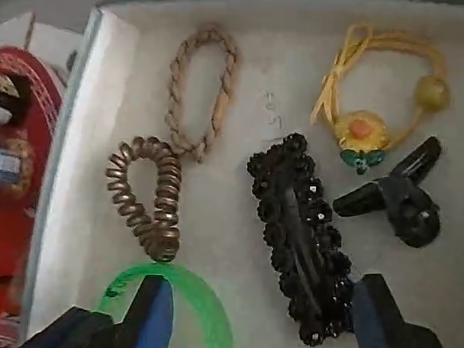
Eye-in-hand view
> To blur out the black beaded barrette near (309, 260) for privacy, which half of the image should I blur, right or left?
(A) right (B) left
A
> If the camera were level and pointing due north, would the black beaded barrette be toward the west or east?
(A) east (B) west
A
